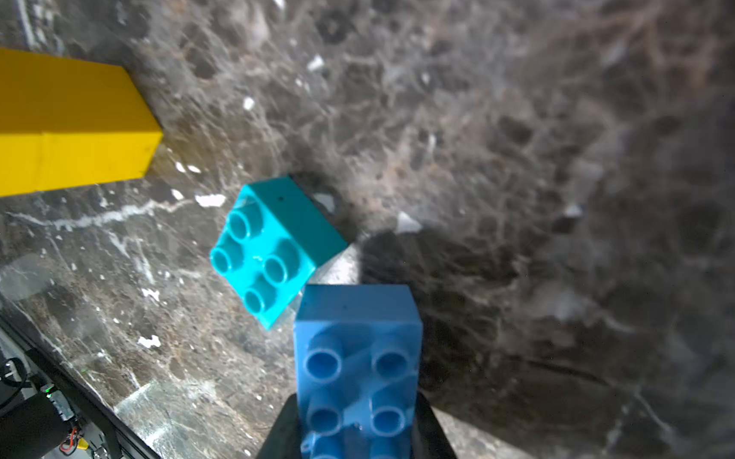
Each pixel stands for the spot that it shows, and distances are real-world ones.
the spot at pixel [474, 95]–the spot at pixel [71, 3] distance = 7.0 in
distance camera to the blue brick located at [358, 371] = 2.9 in
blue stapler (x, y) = Not in view
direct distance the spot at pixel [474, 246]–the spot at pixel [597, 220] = 1.0 in
